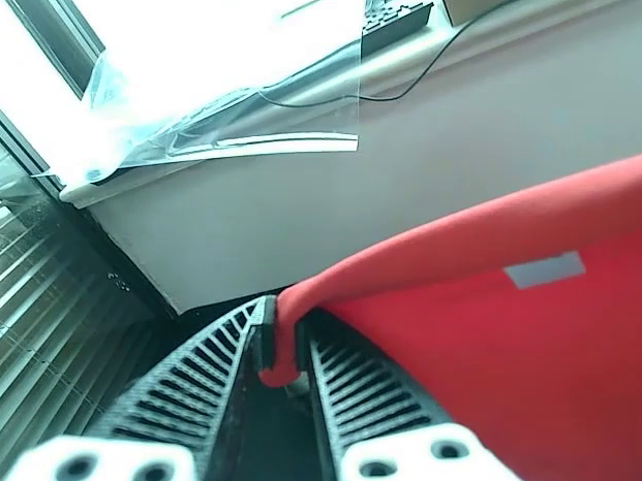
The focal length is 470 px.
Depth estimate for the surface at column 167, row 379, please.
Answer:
It's 9.7 cm away.
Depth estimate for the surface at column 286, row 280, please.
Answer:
It's 81.0 cm away.
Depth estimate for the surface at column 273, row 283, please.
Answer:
It's 81.7 cm away.
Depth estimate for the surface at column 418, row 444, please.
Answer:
It's 7.7 cm away.
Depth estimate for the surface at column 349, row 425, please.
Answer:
It's 8.7 cm away.
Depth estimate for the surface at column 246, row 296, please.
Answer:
It's 84.1 cm away.
